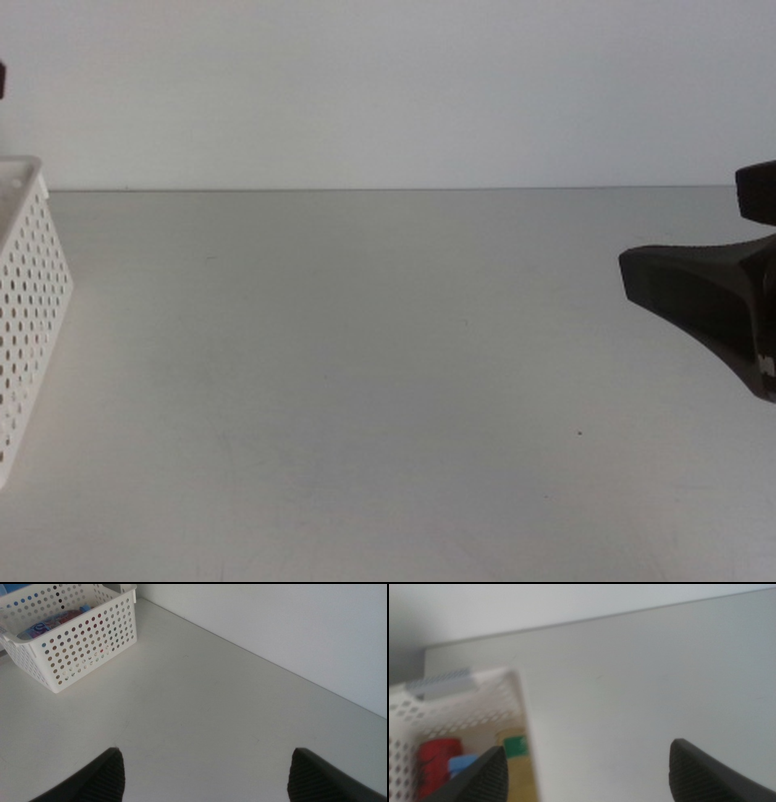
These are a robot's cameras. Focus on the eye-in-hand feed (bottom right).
Relative to the jaws, the side-to-side position of the red can near (x=438, y=760) is 0.20 meters left.
The fingertips would draw even with the red can near (x=438, y=760) after a forward move of 0.22 meters.
